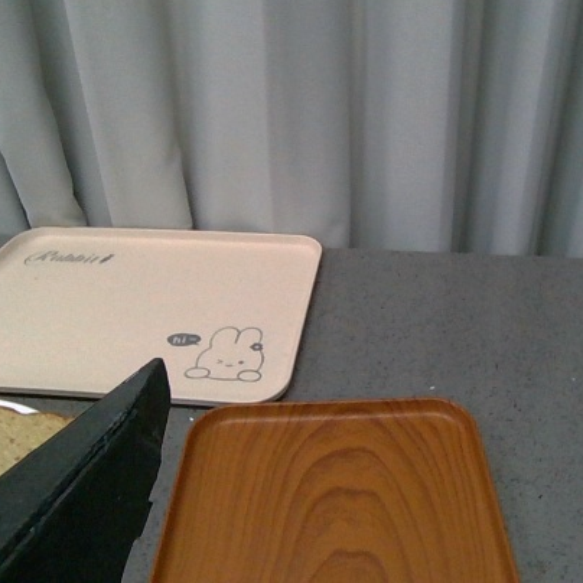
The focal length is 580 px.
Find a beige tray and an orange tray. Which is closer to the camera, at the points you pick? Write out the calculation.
Beige tray: at (62, 315), depth ≈ 58.0 cm
Orange tray: at (354, 489), depth ≈ 40.1 cm
Compare the depths: 40.1 < 58.0
Closer to the camera: orange tray
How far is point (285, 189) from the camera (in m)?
0.652
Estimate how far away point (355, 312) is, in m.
0.581
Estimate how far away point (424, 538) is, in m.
0.368
